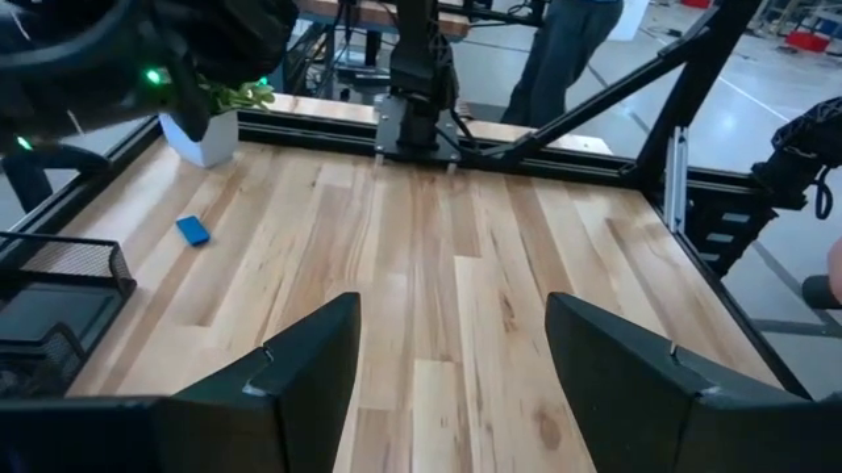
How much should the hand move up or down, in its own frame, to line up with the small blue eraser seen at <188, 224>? down: 8.3 centimetres
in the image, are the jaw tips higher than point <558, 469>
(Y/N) Y
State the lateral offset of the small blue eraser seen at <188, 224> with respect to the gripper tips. left: 26.2 centimetres
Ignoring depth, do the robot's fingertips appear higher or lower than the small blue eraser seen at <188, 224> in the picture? lower
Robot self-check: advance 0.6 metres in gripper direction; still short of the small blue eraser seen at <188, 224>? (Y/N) N
